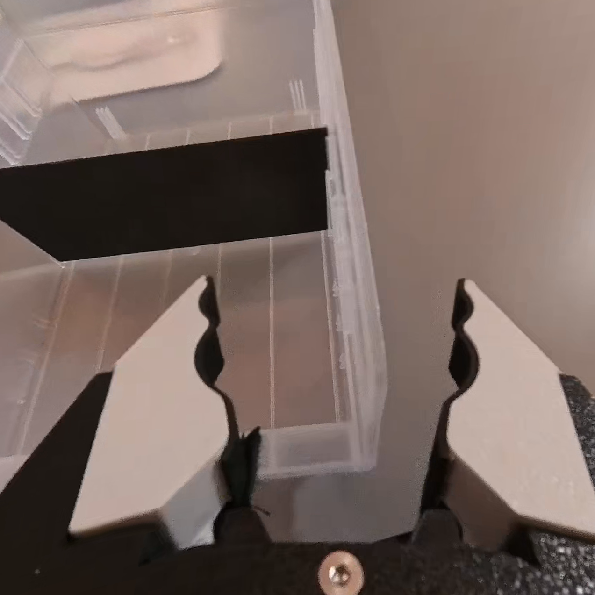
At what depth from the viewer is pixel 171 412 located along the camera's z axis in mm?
80

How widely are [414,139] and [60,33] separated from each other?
255mm

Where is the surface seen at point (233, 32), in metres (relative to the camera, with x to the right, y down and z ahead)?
(-0.060, -0.267, 0.403)

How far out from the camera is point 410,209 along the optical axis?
0.830ft

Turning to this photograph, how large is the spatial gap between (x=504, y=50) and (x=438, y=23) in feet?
0.240

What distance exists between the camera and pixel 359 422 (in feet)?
0.581

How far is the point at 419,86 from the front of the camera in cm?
31.5

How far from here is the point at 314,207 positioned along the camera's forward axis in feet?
0.736

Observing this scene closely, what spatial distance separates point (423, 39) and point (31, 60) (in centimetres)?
31.2

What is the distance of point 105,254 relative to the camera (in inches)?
10.50

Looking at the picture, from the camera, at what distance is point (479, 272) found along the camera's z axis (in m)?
0.220

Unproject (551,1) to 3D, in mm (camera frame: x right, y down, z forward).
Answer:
(244, -281, 345)

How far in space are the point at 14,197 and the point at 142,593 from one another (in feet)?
0.760

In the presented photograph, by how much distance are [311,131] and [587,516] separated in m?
0.173

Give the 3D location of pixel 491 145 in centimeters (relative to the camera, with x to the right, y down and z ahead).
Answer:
(14.6, -11.2, 26.9)

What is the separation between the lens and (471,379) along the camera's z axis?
8.4 cm

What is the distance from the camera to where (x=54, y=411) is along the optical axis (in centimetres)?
22.6

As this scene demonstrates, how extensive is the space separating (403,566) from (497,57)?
39.7 centimetres
